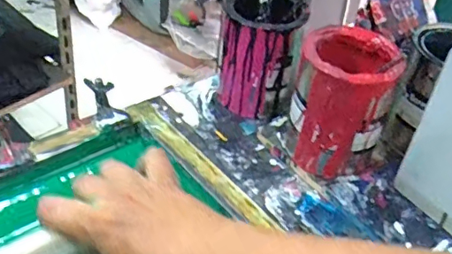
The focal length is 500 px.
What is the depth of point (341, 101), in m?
0.537
